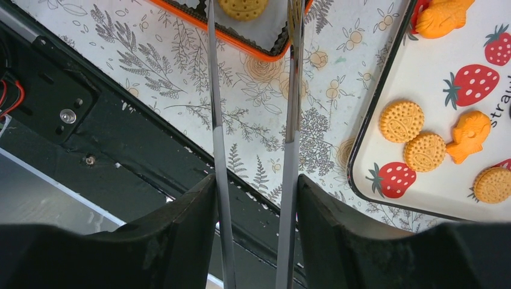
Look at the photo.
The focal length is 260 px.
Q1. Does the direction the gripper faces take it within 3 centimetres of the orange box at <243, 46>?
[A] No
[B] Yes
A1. B

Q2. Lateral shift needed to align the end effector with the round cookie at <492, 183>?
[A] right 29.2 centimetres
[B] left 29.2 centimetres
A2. A

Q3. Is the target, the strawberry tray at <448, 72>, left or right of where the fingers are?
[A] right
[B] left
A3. A

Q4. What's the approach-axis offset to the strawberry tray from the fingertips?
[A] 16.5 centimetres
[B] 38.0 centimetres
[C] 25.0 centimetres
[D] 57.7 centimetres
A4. A

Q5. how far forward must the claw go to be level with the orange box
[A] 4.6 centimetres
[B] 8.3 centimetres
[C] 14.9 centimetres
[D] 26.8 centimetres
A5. C

